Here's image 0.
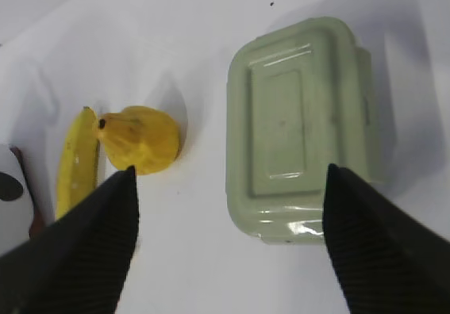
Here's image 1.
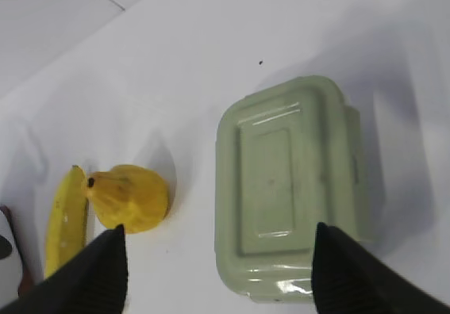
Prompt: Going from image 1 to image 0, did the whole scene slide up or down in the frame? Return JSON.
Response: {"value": "up"}

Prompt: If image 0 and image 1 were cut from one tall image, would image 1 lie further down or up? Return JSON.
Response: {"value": "up"}

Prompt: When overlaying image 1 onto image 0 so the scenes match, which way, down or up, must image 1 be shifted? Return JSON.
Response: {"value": "up"}

